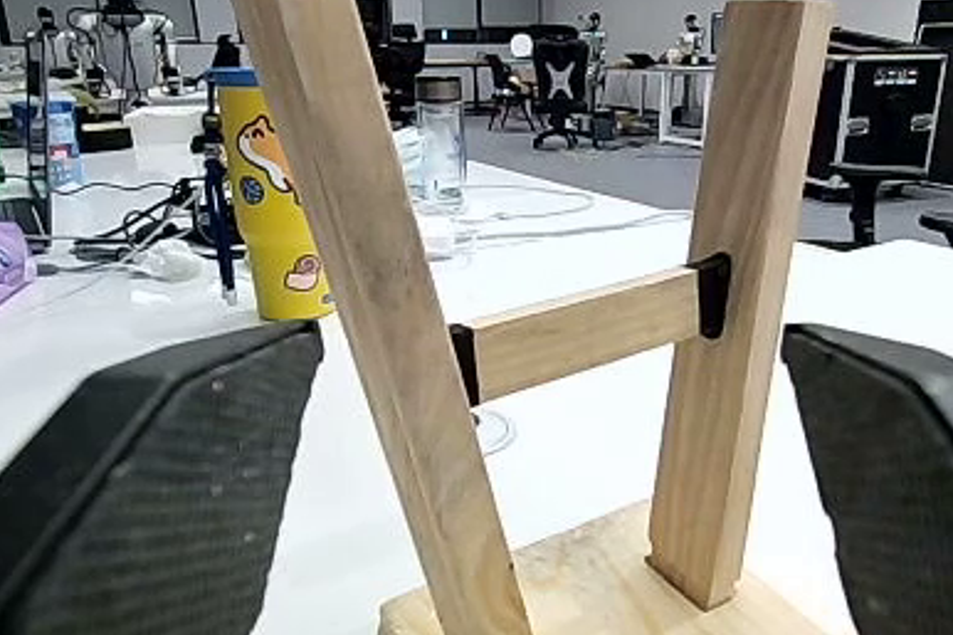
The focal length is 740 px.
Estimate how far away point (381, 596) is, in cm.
31.1
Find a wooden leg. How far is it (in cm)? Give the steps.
Location: (769, 72)
Edge pixels: (684, 594), (781, 4)
Span in pixels = √((781 - 684)² + (594 - 4)²) = 598 px
Real span ≈ 21.5 cm
Depth = focal length · real span / span in pixels = 740 · 21.5 / 598 = 26.6 cm
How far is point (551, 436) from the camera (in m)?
0.438
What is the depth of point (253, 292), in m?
0.714
